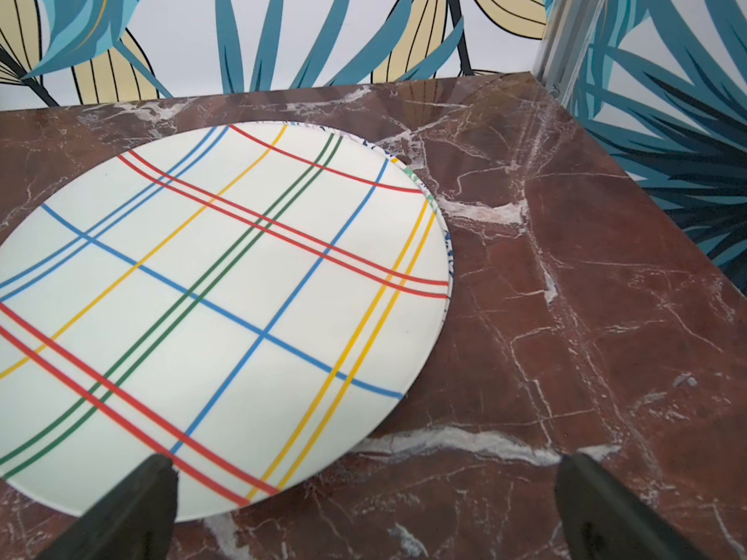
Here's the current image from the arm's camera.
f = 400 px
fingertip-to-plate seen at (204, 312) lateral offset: left: 3.5 inches
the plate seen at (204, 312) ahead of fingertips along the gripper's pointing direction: 4.5 inches
